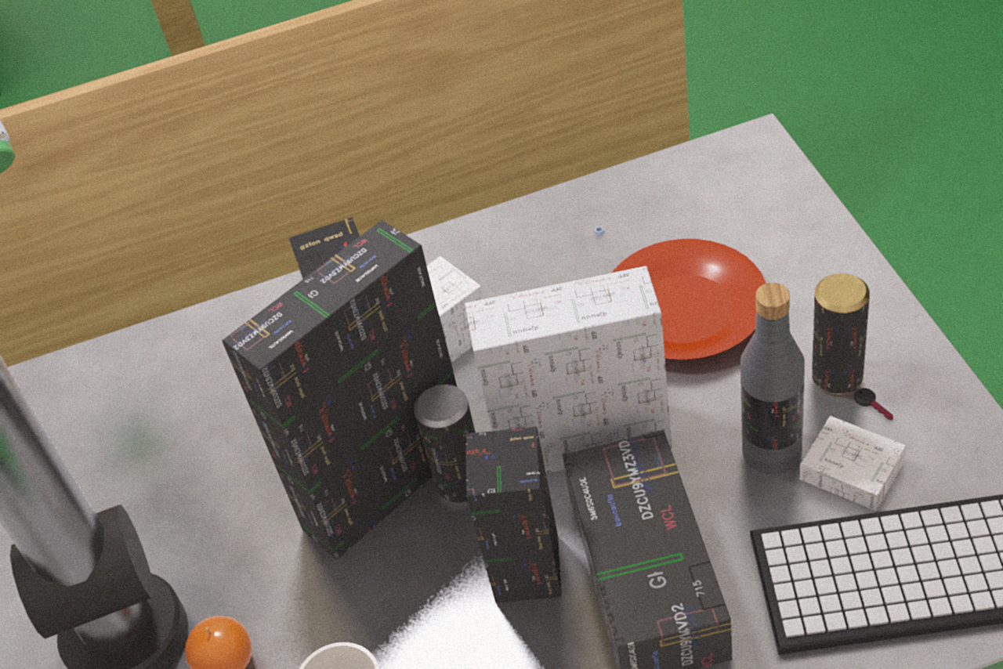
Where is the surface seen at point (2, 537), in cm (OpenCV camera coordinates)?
(-52.8, 21.5, 150.3)

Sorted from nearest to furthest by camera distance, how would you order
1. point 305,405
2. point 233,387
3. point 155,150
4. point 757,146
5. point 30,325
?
point 305,405 → point 233,387 → point 757,146 → point 155,150 → point 30,325

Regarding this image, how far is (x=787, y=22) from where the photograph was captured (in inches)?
135.19

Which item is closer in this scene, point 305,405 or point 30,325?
point 305,405

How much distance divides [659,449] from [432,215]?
868 mm

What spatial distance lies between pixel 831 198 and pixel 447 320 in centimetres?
48.9

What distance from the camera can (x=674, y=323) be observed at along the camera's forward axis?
1.57 m

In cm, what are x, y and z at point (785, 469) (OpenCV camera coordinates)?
(28.4, 13.5, 141.9)

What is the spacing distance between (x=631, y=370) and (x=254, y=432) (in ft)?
1.46

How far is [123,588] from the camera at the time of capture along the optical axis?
4.168 ft

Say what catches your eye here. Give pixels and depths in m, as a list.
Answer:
- can (839,333): 1.403 m

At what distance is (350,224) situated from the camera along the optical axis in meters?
1.68

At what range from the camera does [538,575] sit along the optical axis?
133.1 centimetres

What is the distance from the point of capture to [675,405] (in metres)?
1.50

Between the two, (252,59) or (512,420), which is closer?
(512,420)

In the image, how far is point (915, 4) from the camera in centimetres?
341.2

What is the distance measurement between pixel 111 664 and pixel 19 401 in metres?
0.34

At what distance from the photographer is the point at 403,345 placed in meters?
1.34
